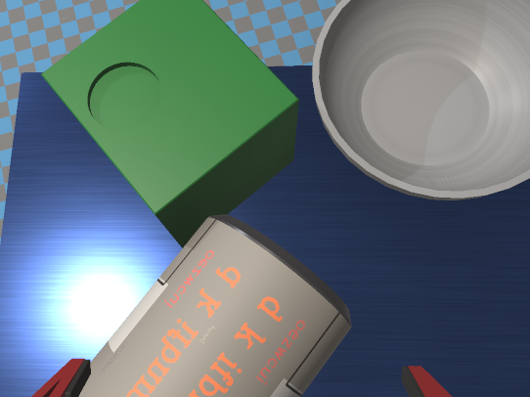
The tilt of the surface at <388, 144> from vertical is 88°.
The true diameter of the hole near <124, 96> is 3.0 centimetres.
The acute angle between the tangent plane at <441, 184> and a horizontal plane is 49°.
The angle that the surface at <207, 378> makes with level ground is 10°.
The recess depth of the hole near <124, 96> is 0.3 centimetres.
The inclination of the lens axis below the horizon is 74°.
